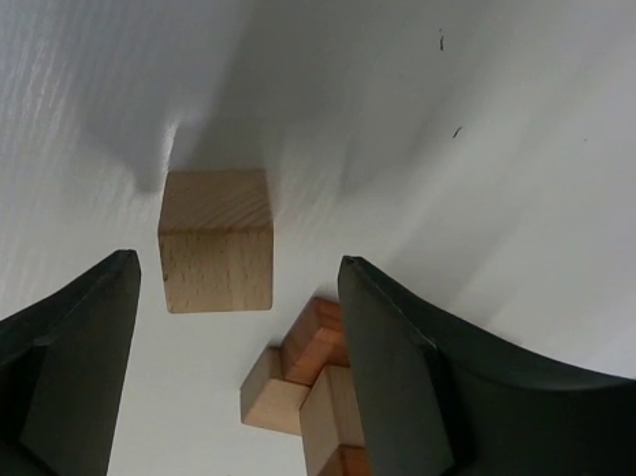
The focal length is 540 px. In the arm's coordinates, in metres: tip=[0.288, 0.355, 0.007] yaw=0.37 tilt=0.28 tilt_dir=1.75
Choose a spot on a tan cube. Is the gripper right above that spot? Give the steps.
Tan cube: at (216, 220)
Spot straight below the gripper: (233, 268)
Gap right in the image ≈ -0.004 m
Gap up in the image ≈ 0.017 m
Image right, in the arm's axes = (cos(yaw), sin(yaw)) = (cos(0.37), sin(0.37)) = (0.932, 0.362)
Image up, in the arm's axes = (-sin(yaw), cos(yaw)) = (-0.362, 0.932)
Move = gap right × image right + gap up × image up = -0.004 × (0.932, 0.362) + 0.017 × (-0.362, 0.932) = (-0.010, 0.014) m
Target = tip + move = (0.288, 0.355) + (-0.010, 0.014) = (0.278, 0.369) m
Length of the move = √((-0.010)² + 0.014²) = 0.017 m
Lined up (within 0.02 m)? 0.017 < 0.02, so yes
